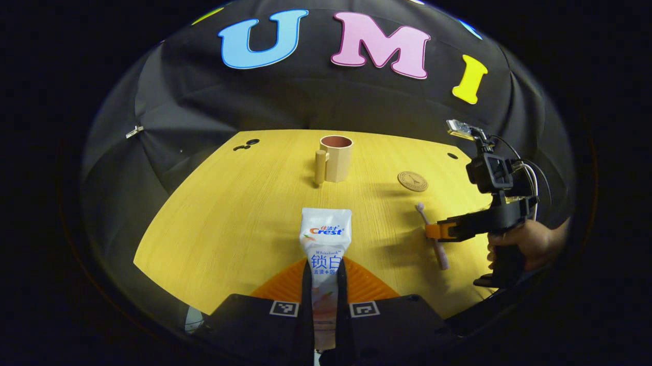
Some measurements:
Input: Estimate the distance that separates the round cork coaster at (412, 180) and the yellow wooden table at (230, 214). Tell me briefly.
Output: Approximately 45.5 centimetres.
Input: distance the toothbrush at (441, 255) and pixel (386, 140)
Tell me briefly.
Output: roughly 53.5 centimetres
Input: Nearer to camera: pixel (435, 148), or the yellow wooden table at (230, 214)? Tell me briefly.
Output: Closer: the yellow wooden table at (230, 214)
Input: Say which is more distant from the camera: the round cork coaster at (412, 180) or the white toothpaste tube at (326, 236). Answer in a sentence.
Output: The round cork coaster, it's more distant.
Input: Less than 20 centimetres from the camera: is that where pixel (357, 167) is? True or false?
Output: False.
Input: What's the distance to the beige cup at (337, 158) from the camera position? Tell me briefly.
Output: 36.0 centimetres, roughly.
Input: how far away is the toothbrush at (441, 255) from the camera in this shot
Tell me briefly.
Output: Depth: 21.3 centimetres.
